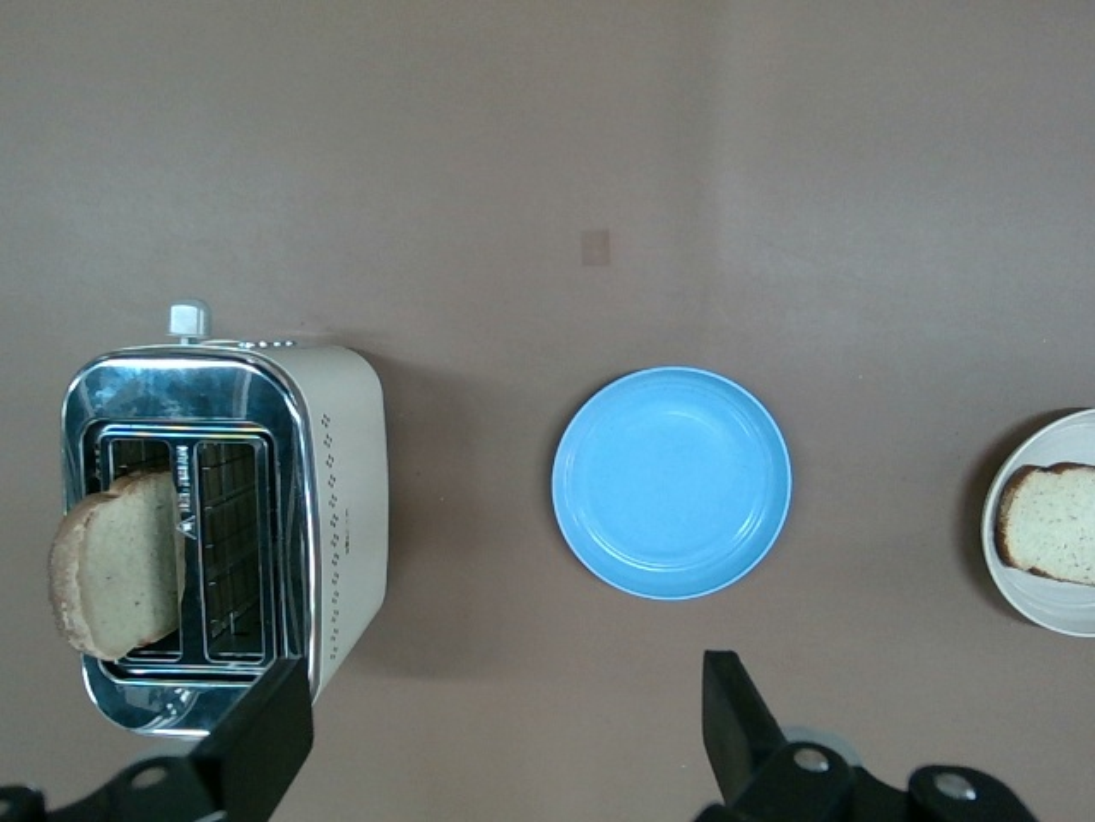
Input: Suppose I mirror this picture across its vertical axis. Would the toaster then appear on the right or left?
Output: Right
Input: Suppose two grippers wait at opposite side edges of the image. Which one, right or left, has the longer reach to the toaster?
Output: Right
